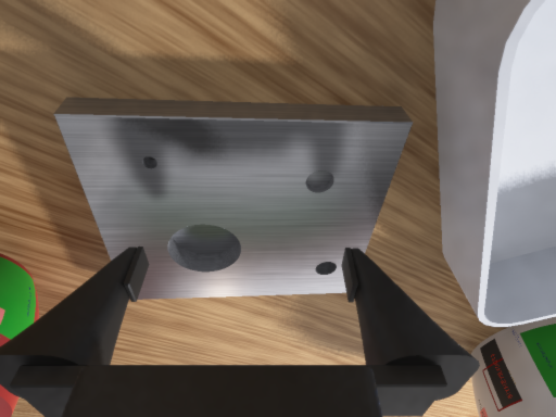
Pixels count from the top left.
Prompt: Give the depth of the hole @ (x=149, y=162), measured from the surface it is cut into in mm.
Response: 6

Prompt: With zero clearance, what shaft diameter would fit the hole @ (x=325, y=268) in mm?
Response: 11

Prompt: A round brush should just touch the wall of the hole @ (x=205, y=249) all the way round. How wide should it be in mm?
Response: 35

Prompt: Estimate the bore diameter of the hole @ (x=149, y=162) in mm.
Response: 6

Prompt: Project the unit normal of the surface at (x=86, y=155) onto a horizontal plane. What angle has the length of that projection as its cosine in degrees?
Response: 90

